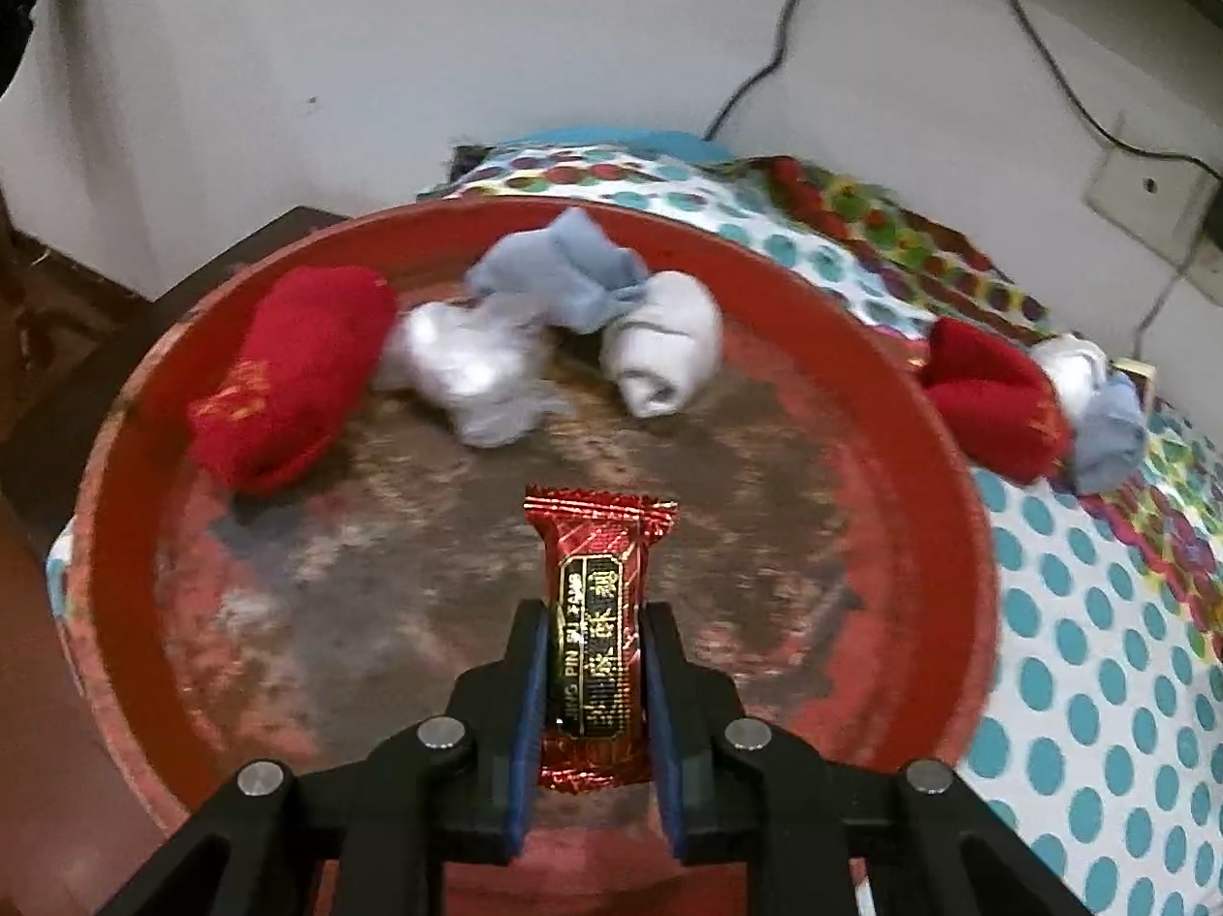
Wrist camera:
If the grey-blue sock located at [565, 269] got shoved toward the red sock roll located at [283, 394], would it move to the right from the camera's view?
No
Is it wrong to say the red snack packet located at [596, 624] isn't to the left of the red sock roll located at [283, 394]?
No
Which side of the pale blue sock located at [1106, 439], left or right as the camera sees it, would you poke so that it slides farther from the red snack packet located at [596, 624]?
Left
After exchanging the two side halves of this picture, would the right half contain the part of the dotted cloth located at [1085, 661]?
No
